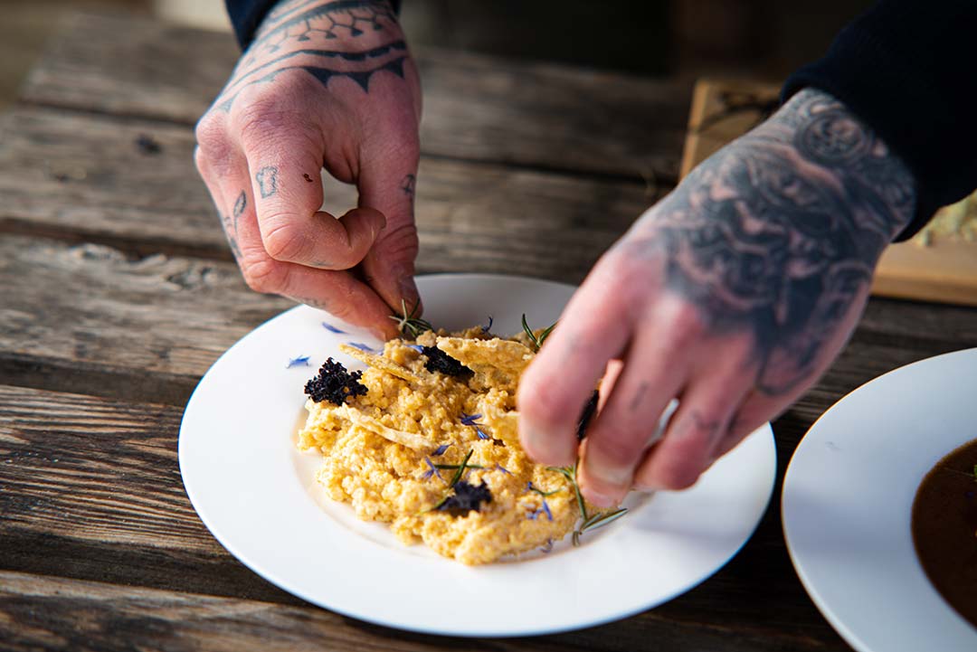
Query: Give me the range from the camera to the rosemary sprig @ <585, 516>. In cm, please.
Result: Approximately 60.8 cm.
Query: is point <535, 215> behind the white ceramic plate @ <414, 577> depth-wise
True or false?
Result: True.
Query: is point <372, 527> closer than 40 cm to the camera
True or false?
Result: False.
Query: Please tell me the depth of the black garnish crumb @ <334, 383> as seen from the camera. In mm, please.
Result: Approximately 660 mm.
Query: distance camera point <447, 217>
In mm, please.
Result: Approximately 883 mm.
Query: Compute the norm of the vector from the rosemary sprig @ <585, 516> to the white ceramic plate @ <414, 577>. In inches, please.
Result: Approximately 3.3 in.
